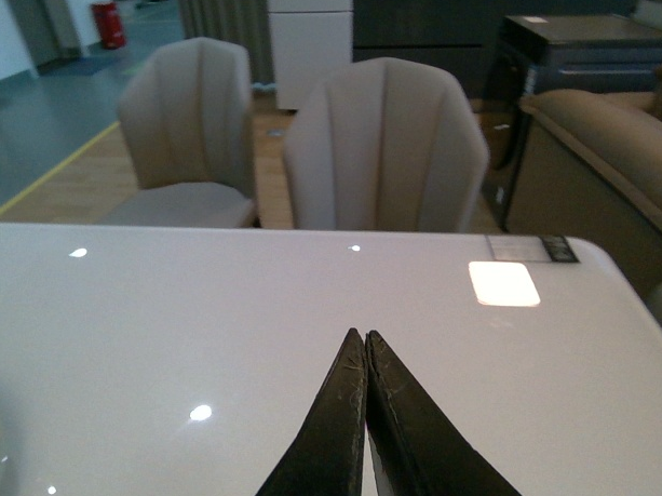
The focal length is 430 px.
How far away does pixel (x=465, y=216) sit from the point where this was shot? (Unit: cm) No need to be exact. 99
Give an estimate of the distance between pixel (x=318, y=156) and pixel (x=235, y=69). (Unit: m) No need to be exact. 0.41
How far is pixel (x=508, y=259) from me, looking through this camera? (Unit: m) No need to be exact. 0.71
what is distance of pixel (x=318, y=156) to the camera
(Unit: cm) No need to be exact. 97
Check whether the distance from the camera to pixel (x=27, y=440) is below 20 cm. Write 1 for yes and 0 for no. 0
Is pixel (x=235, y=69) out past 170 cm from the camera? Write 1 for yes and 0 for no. 0
